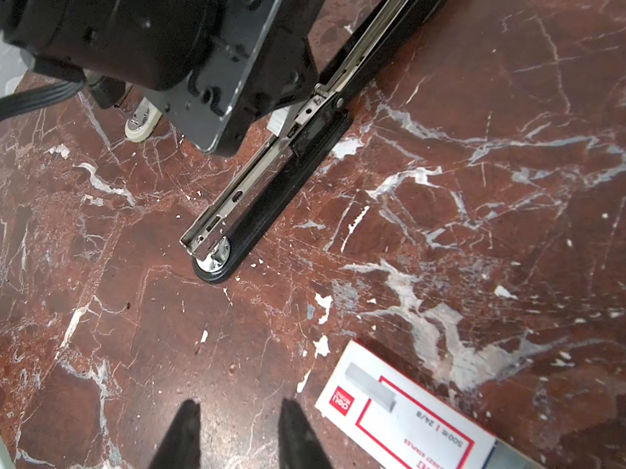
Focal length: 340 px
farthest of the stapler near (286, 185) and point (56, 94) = The stapler near (286, 185).
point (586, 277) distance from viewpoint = 7 inches.
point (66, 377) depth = 10 inches.
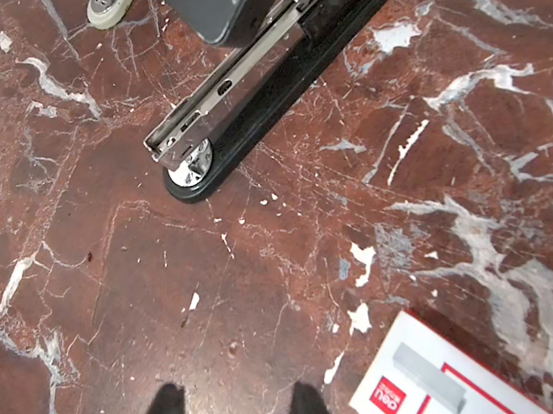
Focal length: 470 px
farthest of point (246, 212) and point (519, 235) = Point (246, 212).
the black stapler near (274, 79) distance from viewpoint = 10 inches.
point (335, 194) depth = 9 inches.
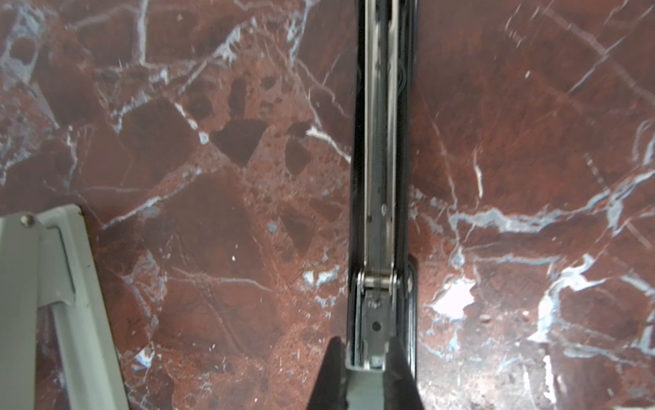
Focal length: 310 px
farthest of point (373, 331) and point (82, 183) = Point (82, 183).
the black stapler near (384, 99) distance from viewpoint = 5 inches.
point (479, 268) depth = 5 inches.
